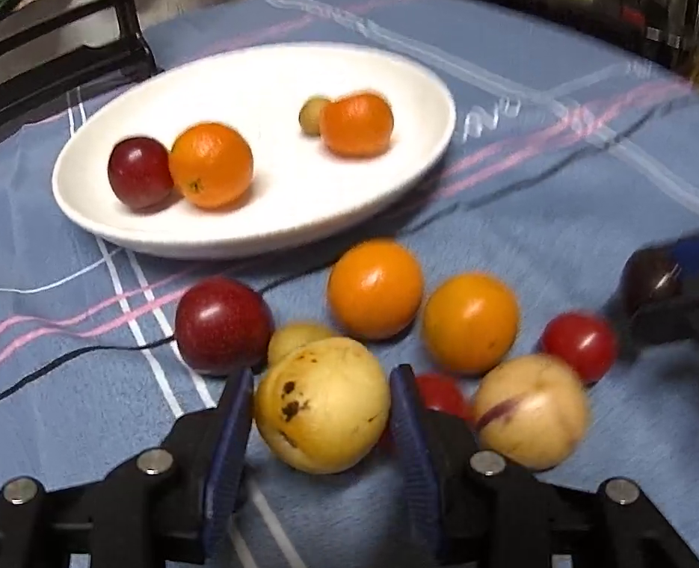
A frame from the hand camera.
From this vantage point, how far off is pixel (242, 442)?

4.0 inches

From where this photo was taken, how far away is pixel (99, 380)?

6.6 inches

am i right that pixel (10, 54) is further from camera than pixel (444, 42)
True or false?

true

What's the as-the-crow-flies distance from pixel (260, 511) to pixel (444, 42)?

16.8 inches

